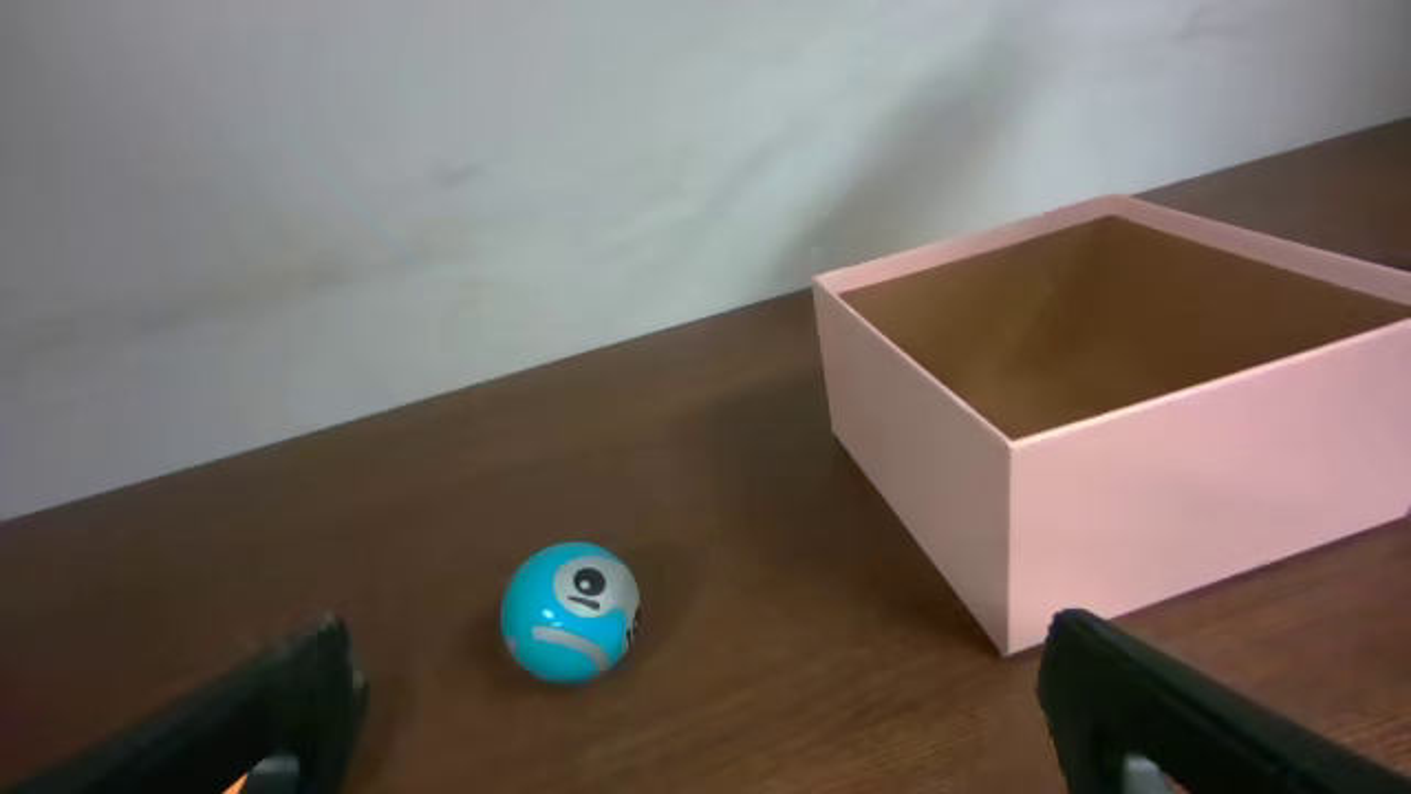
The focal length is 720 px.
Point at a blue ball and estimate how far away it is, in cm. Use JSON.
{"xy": [569, 594], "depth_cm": 28.8}
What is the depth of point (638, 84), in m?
0.540
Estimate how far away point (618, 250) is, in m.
0.592
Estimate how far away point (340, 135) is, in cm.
51.0
